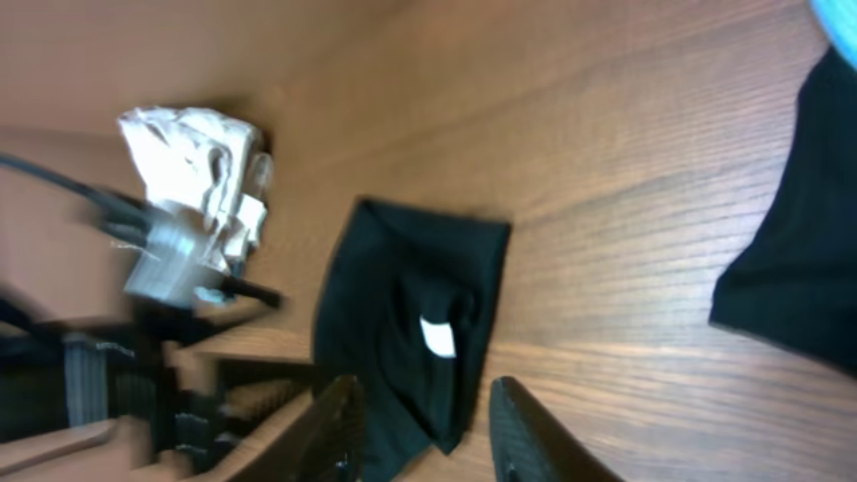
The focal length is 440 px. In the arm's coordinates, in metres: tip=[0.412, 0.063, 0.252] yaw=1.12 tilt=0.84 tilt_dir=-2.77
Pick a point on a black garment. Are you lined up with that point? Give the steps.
Black garment: at (418, 260)
Going straight down, the gripper lands at: (668, 320)
Offset right in the picture ≈ -0.206 m
Offset up in the picture ≈ 0.047 m
Picture right, in the arm's axes = (cos(yaw), sin(yaw)) = (cos(1.12), sin(1.12)) = (0.436, 0.900)
Picture up, in the arm's axes = (-sin(yaw), cos(yaw)) = (-0.900, 0.436)
Move = offset right · picture right + offset up · picture up = -0.206 · (0.436, 0.900) + 0.047 · (-0.900, 0.436) = (-0.132, -0.165) m
Goal = tip + move = (0.412, 0.063) + (-0.132, -0.165) = (0.280, -0.102) m
Length of the move = √((-0.132)² + (-0.165)²) = 0.211 m
Lined up (within 0.02 m)? 0.211 ≥ 0.02, so no
